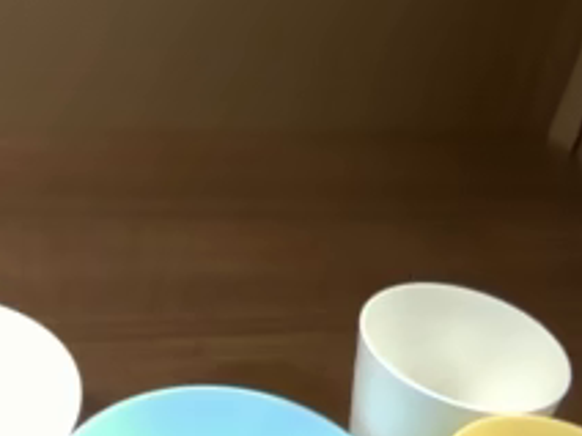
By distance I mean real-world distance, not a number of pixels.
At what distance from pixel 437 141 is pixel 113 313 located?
378 mm

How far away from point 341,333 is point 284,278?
0.06 metres

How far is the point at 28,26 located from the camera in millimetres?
589

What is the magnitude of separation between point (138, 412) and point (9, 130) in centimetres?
35.6

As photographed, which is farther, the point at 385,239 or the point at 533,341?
the point at 385,239

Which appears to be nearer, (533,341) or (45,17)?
(533,341)

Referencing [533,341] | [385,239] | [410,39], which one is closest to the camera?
[533,341]

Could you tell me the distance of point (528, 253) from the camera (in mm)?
589

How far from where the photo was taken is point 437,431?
0.30m

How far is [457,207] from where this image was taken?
0.64 meters

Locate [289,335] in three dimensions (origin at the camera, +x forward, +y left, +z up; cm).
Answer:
(46.1, 0.1, -6.0)

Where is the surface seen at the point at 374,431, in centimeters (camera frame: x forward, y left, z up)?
(32.5, -3.0, -7.7)

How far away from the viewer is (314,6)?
65.8 cm

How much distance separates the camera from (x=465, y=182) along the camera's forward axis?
67.7 cm

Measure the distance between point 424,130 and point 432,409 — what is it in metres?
0.48

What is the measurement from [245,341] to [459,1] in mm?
378

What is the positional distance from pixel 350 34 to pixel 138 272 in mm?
288

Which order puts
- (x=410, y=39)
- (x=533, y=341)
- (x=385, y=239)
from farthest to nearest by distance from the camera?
(x=410, y=39)
(x=385, y=239)
(x=533, y=341)

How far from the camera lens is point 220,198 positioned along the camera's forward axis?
22.91 inches

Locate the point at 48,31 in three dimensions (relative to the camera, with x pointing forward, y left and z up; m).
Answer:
(0.596, 0.165, 0.127)

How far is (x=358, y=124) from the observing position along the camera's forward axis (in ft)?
2.38

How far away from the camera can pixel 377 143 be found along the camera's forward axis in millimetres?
715

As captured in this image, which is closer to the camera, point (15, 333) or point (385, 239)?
point (15, 333)
